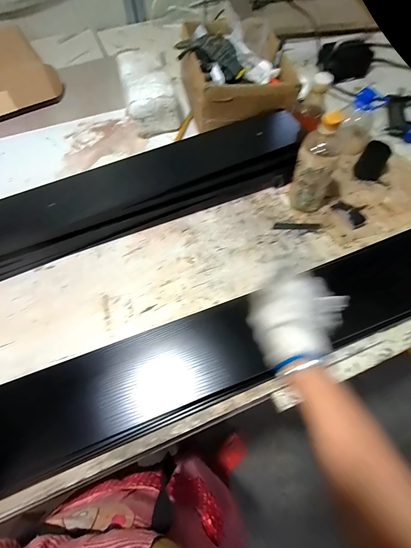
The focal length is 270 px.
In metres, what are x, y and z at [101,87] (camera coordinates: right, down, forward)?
(-0.367, -0.654, 0.937)

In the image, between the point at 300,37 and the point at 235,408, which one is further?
the point at 300,37

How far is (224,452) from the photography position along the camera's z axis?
106.5 centimetres

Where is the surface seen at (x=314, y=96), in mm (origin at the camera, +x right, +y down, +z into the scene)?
(242, -396, 593)

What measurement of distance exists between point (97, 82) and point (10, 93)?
0.983ft

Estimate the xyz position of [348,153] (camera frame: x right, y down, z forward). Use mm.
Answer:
(364, -307, 677)

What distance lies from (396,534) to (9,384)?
0.468 m

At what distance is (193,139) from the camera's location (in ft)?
1.909

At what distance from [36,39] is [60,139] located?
638 millimetres

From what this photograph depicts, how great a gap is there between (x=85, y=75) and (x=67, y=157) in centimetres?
44.1

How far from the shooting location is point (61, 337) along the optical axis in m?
0.465

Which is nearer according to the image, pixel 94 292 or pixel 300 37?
pixel 94 292

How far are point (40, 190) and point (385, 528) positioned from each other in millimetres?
662

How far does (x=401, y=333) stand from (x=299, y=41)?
3.209ft

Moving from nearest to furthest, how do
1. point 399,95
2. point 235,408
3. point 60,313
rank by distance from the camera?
1. point 235,408
2. point 60,313
3. point 399,95

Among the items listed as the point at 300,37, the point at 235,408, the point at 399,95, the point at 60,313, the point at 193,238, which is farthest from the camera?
the point at 300,37

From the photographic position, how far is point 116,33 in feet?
3.339

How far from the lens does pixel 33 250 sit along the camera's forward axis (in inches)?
19.51

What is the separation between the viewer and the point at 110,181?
20.28 inches

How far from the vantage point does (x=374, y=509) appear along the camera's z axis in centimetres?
21.8

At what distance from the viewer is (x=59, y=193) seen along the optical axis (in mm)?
514

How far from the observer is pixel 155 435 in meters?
0.391

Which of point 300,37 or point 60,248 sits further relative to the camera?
point 300,37
